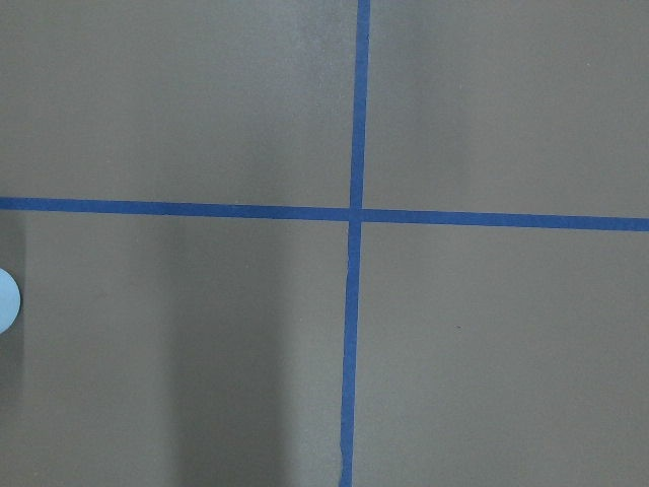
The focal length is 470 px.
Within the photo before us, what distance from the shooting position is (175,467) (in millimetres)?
367

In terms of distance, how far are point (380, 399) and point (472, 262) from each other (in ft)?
0.42

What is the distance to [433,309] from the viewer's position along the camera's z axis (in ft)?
1.20

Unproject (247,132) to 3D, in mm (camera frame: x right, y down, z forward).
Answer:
(-60, -86, 369)

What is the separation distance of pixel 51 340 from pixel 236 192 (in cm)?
18.8

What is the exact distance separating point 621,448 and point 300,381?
0.836ft

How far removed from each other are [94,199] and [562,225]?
14.47 inches

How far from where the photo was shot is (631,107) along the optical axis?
14.33 inches

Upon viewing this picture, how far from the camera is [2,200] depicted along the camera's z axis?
0.37m

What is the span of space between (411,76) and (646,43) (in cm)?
18.6

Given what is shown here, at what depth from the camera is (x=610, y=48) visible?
1.195 feet

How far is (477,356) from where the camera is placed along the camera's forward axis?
36.4cm

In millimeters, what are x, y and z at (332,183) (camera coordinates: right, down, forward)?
(6, -46, 367)

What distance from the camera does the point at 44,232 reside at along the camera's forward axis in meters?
0.37

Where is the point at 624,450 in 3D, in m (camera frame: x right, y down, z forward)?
(0.233, 0.163, 0.362)

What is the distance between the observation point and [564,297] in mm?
364

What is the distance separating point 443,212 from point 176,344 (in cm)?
23.3

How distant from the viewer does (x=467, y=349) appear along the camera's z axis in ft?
1.20
